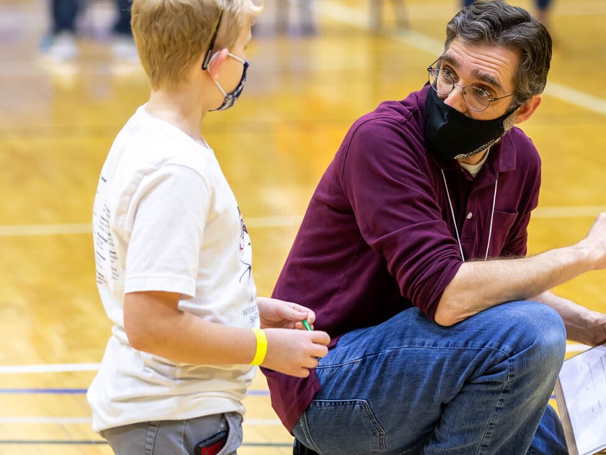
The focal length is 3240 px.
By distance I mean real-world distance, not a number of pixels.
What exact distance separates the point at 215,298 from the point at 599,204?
587cm

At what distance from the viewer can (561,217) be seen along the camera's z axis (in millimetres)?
9984

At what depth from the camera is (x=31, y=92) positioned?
1397cm

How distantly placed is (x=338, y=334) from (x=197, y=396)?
68cm

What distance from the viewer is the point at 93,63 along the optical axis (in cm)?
1537

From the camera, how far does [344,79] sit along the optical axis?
14.4 meters

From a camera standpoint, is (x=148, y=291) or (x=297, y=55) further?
(x=297, y=55)

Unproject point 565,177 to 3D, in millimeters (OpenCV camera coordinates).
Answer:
(901, -171, 11078)

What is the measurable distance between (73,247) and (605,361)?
4277mm

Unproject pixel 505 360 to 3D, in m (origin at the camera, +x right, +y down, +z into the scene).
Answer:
(0.30, 0.20, 4.77)

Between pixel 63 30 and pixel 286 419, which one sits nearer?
pixel 286 419

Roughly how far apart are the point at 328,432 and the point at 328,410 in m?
0.04

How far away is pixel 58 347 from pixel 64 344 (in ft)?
0.18

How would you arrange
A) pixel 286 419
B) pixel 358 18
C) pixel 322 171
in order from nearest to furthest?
pixel 286 419 < pixel 322 171 < pixel 358 18

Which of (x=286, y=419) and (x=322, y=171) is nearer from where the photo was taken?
(x=286, y=419)

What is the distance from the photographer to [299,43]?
16492 mm

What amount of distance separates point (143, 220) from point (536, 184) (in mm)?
1211

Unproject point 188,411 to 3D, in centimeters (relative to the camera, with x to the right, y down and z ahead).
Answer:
(-16, 26, 450)

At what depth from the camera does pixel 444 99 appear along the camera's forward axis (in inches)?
198

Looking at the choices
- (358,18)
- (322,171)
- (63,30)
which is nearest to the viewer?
(322,171)

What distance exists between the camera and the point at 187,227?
435 centimetres

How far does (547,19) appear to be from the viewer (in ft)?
57.4

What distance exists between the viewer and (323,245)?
16.8ft
